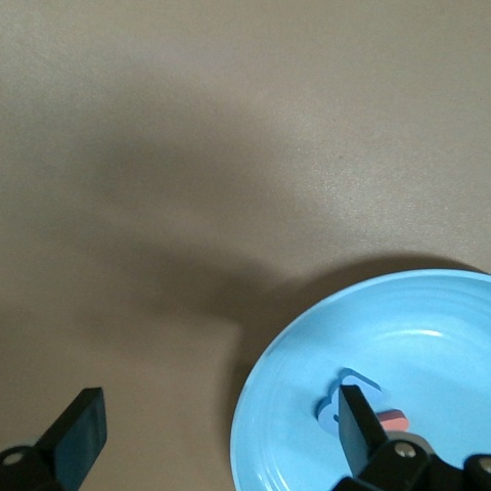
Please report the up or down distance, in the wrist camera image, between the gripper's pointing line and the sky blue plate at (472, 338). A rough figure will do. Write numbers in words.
Up six millimetres.
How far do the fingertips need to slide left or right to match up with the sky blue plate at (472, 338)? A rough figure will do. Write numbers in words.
Right one hundred thirty millimetres.
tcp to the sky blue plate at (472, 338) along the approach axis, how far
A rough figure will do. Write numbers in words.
Forty-five millimetres.
